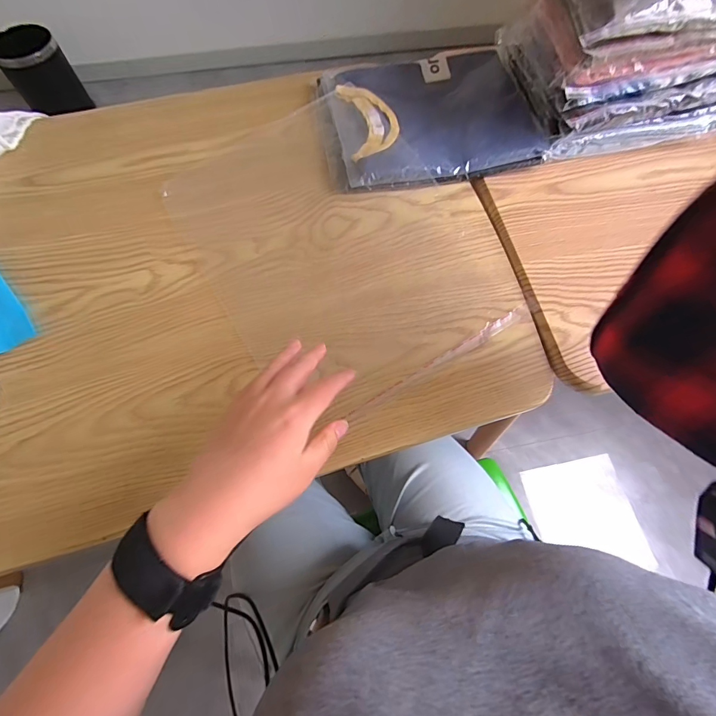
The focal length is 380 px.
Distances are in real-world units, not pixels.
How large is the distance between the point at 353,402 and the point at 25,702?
0.960 ft

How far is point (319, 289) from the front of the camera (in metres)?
0.450

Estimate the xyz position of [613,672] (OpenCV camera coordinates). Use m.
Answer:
(0.114, 0.141, 0.172)

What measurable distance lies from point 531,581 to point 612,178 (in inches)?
21.68

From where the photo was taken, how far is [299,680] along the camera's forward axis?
199 mm

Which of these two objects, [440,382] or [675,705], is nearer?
[675,705]

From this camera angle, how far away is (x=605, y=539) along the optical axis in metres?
1.103

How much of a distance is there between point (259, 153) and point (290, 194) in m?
0.082

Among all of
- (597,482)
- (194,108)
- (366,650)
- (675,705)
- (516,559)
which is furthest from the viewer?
(597,482)

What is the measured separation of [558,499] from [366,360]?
41.38 inches

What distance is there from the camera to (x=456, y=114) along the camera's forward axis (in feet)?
1.660

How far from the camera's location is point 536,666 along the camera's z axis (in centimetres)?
18.2

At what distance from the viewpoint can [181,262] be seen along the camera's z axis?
45.8 cm

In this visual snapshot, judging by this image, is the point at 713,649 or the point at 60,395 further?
the point at 60,395

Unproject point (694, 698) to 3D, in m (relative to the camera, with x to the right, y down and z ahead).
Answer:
(0.137, 0.138, 0.156)

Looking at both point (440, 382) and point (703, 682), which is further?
point (440, 382)

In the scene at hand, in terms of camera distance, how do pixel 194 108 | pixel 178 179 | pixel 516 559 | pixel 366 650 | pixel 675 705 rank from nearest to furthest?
pixel 675 705 < pixel 366 650 < pixel 516 559 < pixel 178 179 < pixel 194 108

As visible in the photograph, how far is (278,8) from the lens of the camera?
181.6 centimetres

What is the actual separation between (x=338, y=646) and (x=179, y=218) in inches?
18.71

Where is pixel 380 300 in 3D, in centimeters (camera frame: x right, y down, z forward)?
(2.7, -6.7, 44.4)

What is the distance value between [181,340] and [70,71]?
1839 millimetres

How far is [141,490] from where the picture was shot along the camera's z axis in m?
0.359

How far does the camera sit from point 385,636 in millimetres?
210
